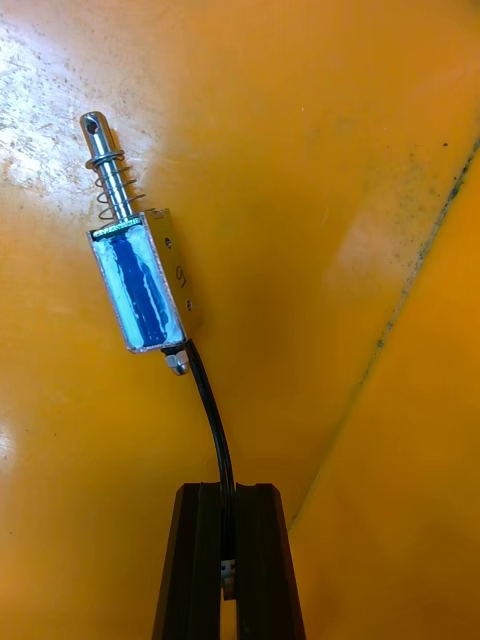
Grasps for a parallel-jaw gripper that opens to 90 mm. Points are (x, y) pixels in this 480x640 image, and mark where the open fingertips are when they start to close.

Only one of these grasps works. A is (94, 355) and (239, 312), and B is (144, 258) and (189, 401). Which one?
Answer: A

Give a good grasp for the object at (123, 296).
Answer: [[91, 358], [242, 310]]

